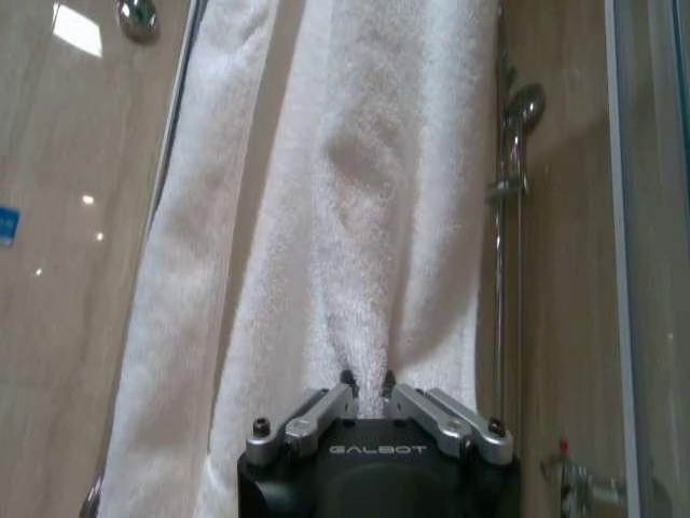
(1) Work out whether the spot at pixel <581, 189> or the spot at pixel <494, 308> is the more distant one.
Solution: The spot at pixel <494, 308>.
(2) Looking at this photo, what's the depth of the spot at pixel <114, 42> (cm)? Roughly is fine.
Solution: Approximately 82 centimetres.
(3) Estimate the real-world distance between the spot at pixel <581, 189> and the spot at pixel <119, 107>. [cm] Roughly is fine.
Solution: Approximately 106 centimetres.
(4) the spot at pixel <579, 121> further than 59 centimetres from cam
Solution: Yes.
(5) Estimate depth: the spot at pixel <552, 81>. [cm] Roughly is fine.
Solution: Approximately 85 centimetres.
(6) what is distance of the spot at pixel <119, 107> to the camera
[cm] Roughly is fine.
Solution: Approximately 81 centimetres.
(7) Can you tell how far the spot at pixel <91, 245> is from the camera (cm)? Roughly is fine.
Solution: Approximately 76 centimetres.
